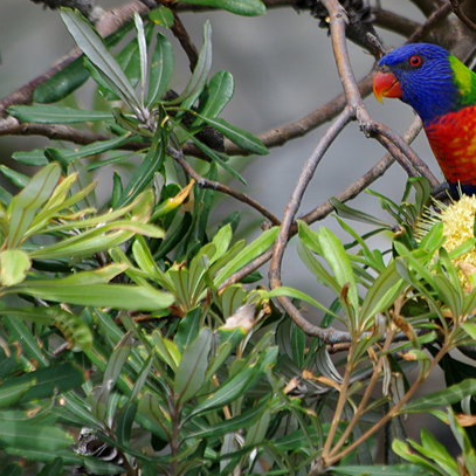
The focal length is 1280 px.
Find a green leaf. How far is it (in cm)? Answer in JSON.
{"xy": [96, 292], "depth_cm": 88.0}
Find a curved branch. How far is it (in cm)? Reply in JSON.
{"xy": [285, 233], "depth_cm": 114.4}
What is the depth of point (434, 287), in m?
0.98
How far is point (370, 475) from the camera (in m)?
0.99
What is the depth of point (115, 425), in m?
0.98
